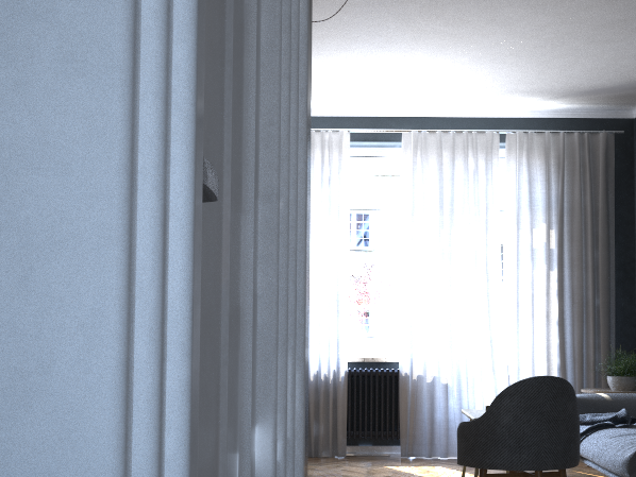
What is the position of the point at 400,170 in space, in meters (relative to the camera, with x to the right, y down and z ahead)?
(0.74, -0.61, 8.47)

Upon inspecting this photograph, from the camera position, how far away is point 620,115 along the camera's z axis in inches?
323

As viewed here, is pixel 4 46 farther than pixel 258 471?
No

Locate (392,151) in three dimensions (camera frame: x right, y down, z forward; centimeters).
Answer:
(67, -78, 847)

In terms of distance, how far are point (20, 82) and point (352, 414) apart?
7.73 m

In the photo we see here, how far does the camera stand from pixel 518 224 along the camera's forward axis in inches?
312

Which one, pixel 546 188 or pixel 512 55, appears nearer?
pixel 512 55

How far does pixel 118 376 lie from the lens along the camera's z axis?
1.54ft

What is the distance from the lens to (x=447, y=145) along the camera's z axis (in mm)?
8080

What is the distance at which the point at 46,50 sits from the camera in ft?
1.60

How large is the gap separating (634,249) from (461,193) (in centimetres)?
160

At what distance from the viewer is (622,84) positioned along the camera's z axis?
289 inches

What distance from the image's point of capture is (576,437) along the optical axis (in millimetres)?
4559

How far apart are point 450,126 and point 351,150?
0.91m

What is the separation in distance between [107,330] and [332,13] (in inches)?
222

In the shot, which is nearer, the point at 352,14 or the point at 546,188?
the point at 352,14

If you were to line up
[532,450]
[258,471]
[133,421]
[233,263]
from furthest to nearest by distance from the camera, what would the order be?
[532,450]
[258,471]
[233,263]
[133,421]

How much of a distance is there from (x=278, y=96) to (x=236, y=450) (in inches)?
20.9

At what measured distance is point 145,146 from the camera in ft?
1.62

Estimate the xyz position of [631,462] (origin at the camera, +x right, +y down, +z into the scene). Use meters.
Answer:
(1.66, 1.19, 4.88)

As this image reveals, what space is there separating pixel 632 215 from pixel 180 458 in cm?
812

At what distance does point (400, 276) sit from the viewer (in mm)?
7986

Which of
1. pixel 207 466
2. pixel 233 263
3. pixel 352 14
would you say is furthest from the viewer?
pixel 352 14
